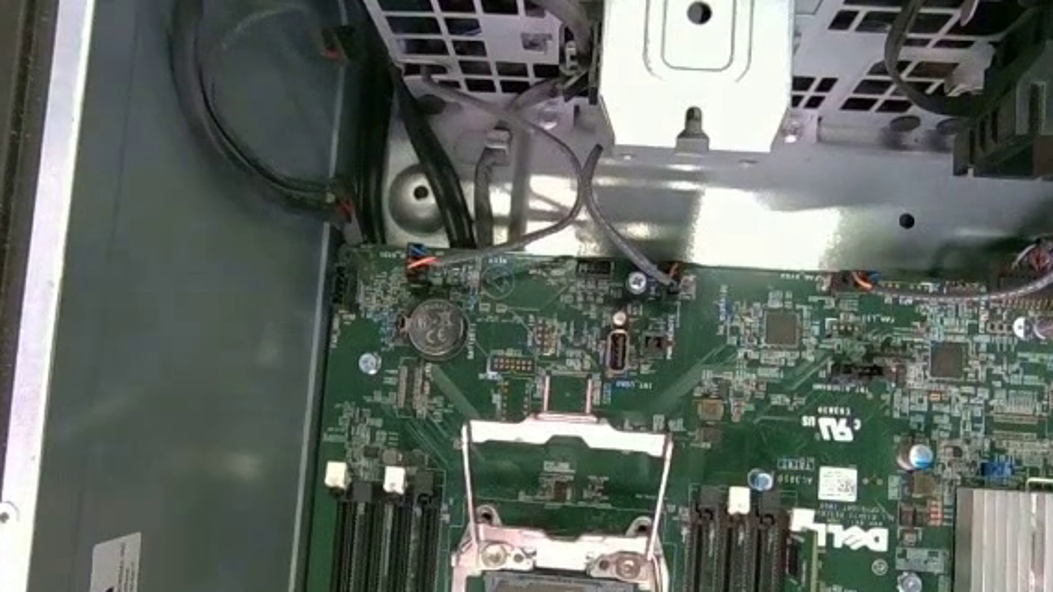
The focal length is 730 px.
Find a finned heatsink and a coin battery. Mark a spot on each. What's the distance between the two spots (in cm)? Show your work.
Finned heatsink: at (1029, 554), depth ≈ 24.0 cm
Coin battery: at (437, 326), depth ≈ 26.2 cm
Difference across the image ≈ 21.3 cm
Depth difference = 26.2 − 24.0 = 2.2 cm
Total distance = √(difference across the image² + depth difference²) = √(21.3² + 2.2²) = 21.4 cm
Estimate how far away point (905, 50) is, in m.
0.226
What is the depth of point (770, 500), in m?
0.238
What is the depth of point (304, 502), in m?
0.259
